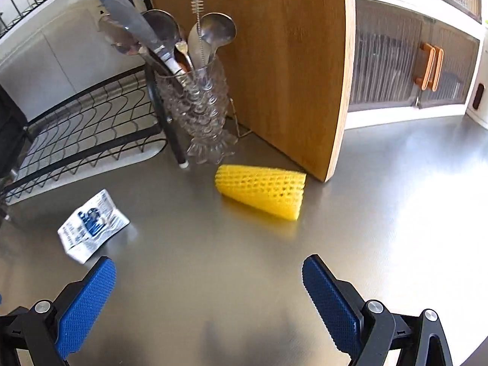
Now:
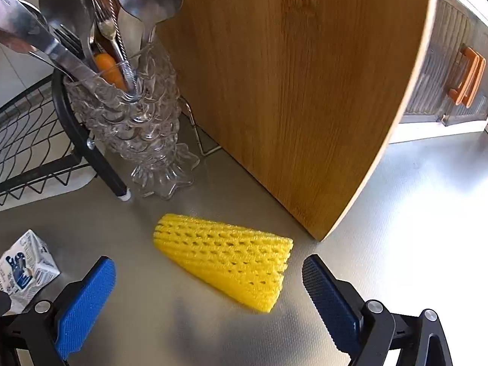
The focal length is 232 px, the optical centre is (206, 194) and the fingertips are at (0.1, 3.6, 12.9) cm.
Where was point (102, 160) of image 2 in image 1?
[173, 134]
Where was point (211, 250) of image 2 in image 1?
[253, 183]
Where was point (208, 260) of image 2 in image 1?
[252, 190]
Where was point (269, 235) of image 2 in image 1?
[289, 172]
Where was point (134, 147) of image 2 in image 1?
[200, 123]
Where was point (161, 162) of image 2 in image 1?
[212, 139]
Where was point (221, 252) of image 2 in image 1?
[260, 184]
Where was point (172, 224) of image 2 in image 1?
[227, 171]
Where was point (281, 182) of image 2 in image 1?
[294, 147]
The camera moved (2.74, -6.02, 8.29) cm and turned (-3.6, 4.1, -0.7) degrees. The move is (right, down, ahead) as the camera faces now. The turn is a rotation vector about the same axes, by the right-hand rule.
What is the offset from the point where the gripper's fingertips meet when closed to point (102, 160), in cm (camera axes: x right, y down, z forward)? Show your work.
In image 1: (173, 134)
Lens distortion: too large to triangulate
Depth by eye ≈ 17.1 cm
Right of the camera ≈ -8.3 cm
Down from the camera ≈ -2.7 cm
Offset = (right, down, depth) - fingertips = (-8.3, -2.7, 17.1) - (0.1, 3.6, 12.9) = (-8.4, -6.3, 4.2) cm
Is that point where the fingertips would close? no
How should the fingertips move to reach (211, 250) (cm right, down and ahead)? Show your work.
In image 1: (253, 183)
Lens distortion: small
With the camera's turn undone = (253, 183) rotated by (3.6, -4.1, 0.7) degrees = (236, 169)
Parallax in y = 169 - 250 = -81 px
Pixels from centre = 169 - 194 = -25 px
Depth = (focal length × move down - pixels from centre × move ahead) / parallax = (232 × (-6.02) - (-25) × 8.29) / (-81) = (-1396.64 - (-207.25)) / (-81) = -1189.39 / (-81) = 14.7 cm
Right of the camera = (x - centre x) × depth / focal length = (211 - 206) × 14.7 / 232 = 0.3 cm
Down from the camera = (y - centre y) × depth / focal length = (250 - 194) × 14.7 / 232 = 3.5 cm
Offset = (right, down, depth) - fingertips = (0.3, 3.5, 14.7) - (0.1, 3.6, 12.9) = (0.2, -0.1, 1.8) cm
Is that point where the fingertips would close? no
